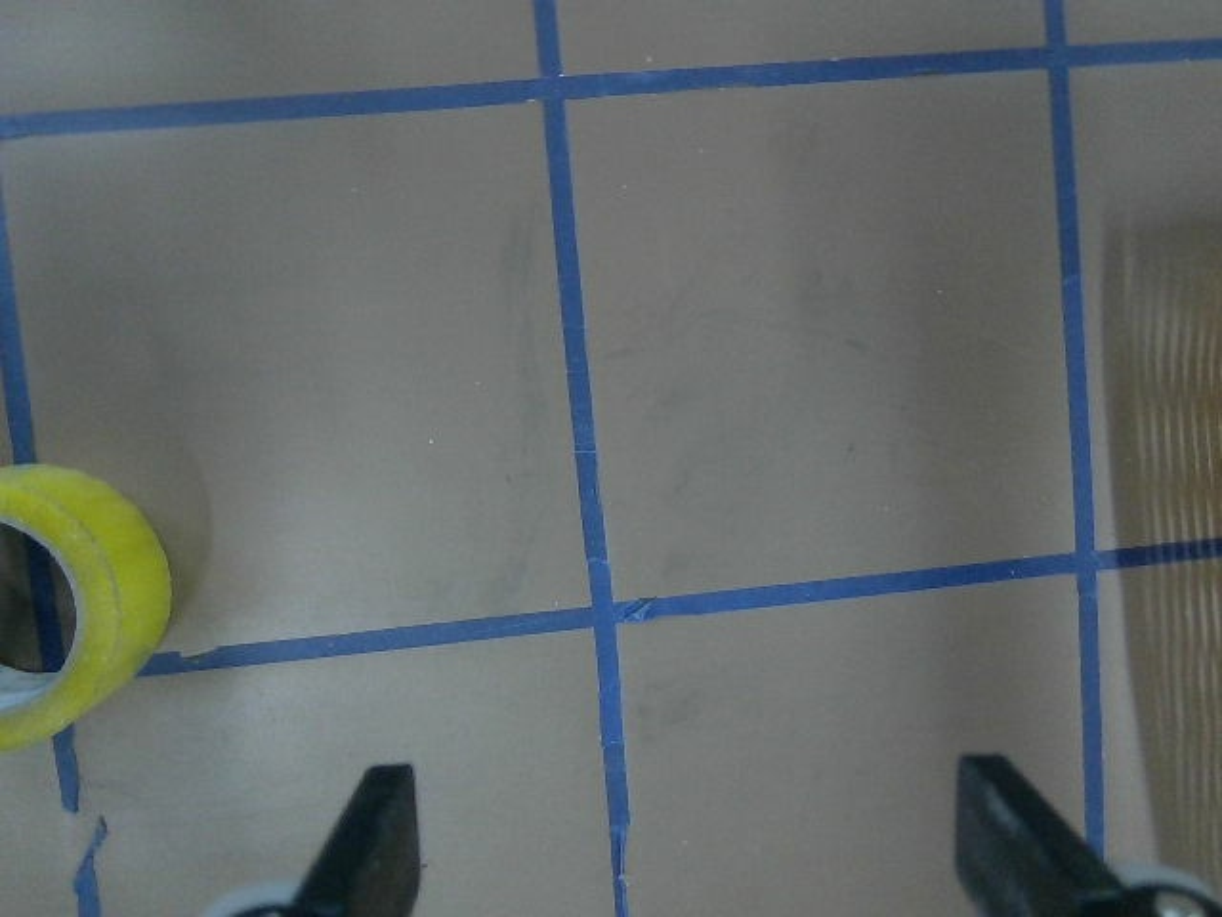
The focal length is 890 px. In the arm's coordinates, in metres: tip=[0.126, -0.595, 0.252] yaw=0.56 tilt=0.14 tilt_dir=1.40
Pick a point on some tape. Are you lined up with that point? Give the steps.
Tape: pixel (100, 539)
Spot straight below the gripper: (593, 578)
Error right in the picture ≈ -0.198 m
Error up in the picture ≈ 0.029 m
Picture right, in the arm's axes = (cos(yaw), sin(yaw)) = (cos(0.56), sin(0.56)) = (0.847, 0.531)
Picture up, in the arm's axes = (-sin(yaw), cos(yaw)) = (-0.531, 0.847)
Move = error right × picture right + error up × picture up = -0.198 × (0.847, 0.531) + 0.029 × (-0.531, 0.847) = (-0.183, -0.081) m
New position = tip + move = (0.126, -0.595) + (-0.183, -0.081) = (-0.057, -0.676) m
Distance to move = √((-0.183)² + (-0.081)²) = 0.200 m
Lined up (within 0.02 m)? 0.200 ≥ 0.02, so no
